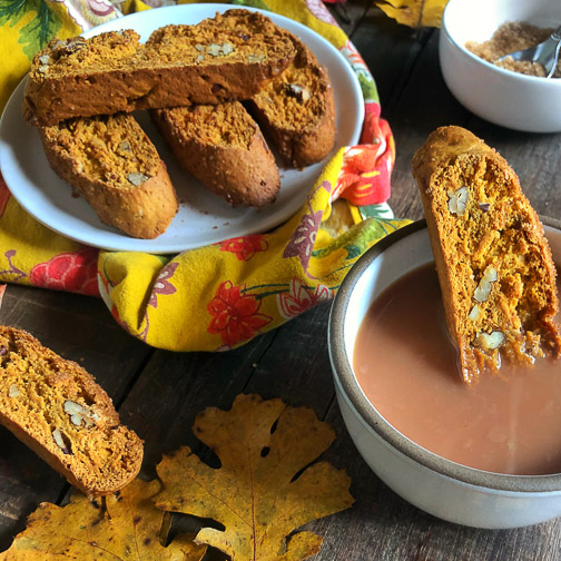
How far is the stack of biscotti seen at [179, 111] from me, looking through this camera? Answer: It's roughly 50.6 centimeters from the lens.
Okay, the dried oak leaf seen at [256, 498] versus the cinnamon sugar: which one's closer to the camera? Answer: The dried oak leaf is nearer the lens.
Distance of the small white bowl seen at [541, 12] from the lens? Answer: The camera is 56.2 centimeters from the small white bowl seen at [541, 12].
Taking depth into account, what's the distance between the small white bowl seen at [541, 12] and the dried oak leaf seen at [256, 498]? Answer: Around 29.0 centimeters, point to point.
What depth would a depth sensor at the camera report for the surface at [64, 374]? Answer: 44.6 centimeters from the camera.
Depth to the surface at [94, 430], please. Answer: 43.9 centimeters.
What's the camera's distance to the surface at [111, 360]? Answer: Maybe 47.4 centimeters.
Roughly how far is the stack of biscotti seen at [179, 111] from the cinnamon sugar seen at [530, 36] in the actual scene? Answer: 17.6 centimeters
